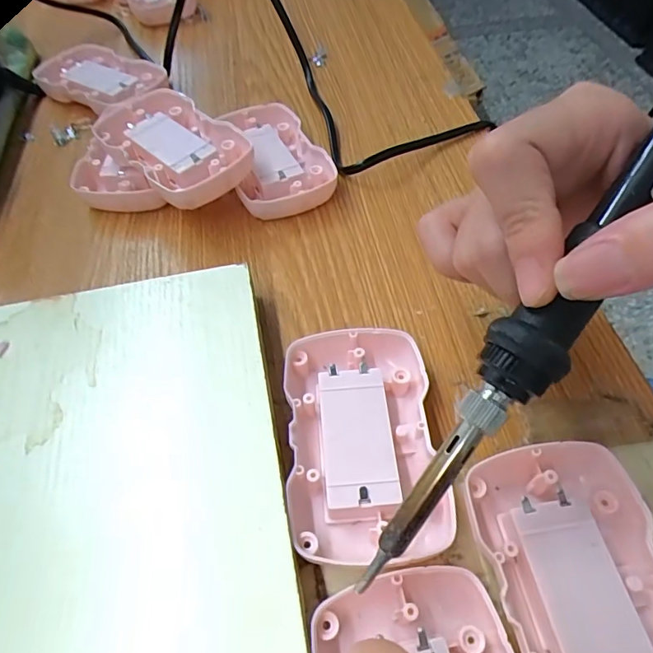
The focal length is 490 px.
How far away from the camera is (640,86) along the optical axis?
1830 millimetres

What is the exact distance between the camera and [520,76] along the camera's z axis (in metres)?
1.861

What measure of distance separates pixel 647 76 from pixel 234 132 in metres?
2.214

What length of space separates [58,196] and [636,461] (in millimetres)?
317

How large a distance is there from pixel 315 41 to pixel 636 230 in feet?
1.216

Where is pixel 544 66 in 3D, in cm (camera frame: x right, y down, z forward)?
(86.1, -102.7, 193.9)

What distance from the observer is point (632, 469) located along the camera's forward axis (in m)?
0.184

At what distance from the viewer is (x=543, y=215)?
125 millimetres

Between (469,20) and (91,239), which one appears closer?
(91,239)

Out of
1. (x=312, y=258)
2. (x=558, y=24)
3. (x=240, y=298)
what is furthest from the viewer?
(x=558, y=24)

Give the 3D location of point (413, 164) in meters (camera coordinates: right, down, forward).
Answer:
(0.053, -0.098, 0.295)

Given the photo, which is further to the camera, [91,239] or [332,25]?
[332,25]

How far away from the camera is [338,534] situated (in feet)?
0.559

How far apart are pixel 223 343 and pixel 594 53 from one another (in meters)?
2.406

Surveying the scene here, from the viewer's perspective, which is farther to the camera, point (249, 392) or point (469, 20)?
point (469, 20)

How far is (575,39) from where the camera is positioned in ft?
6.879

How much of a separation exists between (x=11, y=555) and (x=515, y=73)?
7.154 feet

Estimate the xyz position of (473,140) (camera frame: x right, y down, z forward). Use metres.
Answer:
(0.093, -0.118, 0.311)

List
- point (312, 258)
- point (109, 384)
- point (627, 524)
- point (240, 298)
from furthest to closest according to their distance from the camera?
point (312, 258), point (240, 298), point (109, 384), point (627, 524)

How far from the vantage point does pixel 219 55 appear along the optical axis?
1.249ft

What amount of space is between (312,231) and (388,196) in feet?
0.170

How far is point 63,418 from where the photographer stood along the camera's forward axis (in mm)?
180

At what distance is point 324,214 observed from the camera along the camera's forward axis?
0.892 ft
